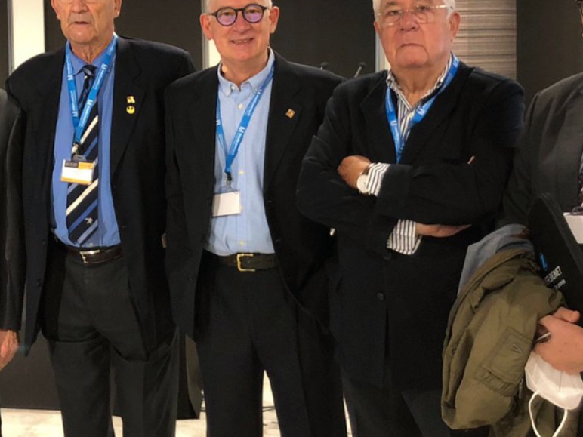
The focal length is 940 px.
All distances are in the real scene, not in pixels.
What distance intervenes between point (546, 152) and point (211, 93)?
3.61 ft

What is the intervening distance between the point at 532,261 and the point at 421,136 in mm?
491

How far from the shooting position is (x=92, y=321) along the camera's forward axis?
2.98m

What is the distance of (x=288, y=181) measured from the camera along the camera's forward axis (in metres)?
2.79

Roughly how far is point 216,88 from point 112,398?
2.40 m

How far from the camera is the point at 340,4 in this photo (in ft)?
26.6

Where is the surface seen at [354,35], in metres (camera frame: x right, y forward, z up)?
(0.55, 8.16, 1.59)

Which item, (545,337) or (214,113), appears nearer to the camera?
(545,337)

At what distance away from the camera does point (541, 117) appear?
88.9 inches

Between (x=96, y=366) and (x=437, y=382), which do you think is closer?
(x=437, y=382)

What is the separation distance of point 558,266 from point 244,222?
1059 millimetres

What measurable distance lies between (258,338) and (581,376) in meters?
1.05

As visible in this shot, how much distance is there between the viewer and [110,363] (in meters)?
3.18

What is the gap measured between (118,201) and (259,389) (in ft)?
2.39

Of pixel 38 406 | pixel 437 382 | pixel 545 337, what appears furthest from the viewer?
pixel 38 406

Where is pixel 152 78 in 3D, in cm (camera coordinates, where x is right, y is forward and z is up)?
(-45, 305, 46)

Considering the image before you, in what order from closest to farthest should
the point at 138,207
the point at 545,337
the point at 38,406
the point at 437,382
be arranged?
the point at 545,337, the point at 437,382, the point at 138,207, the point at 38,406

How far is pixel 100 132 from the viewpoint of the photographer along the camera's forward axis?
9.69ft

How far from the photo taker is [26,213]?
2984 mm

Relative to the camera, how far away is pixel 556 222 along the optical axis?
1940mm

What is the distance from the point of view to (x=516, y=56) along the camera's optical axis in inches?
292

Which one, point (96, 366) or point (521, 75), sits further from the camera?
point (521, 75)

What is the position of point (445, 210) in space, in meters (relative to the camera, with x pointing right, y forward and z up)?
(0.39, 2.36, 0.02)
